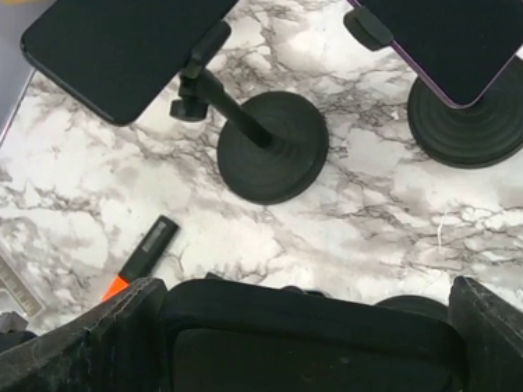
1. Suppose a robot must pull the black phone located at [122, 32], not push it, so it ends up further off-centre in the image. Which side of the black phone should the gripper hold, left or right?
left
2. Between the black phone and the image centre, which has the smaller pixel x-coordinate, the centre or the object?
the object
